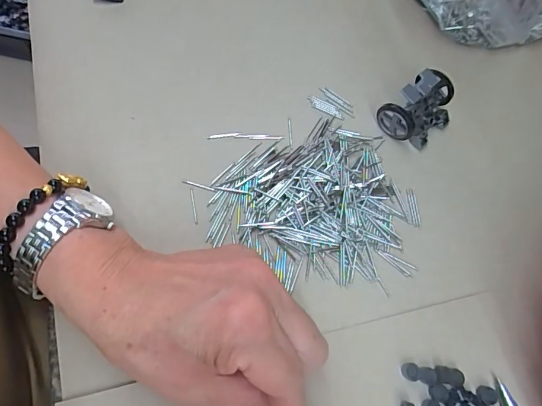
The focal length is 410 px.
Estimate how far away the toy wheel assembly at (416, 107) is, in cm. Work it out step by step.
Endpoints: (388, 137), (450, 79)
True size ≈ 5.7 cm
Size in the image = √((450 - 388)² + (137 - 79)²) = 85 px
Depth = focal length · true size / size in the image = 410 · 5.7 / 85 = 27.5 cm
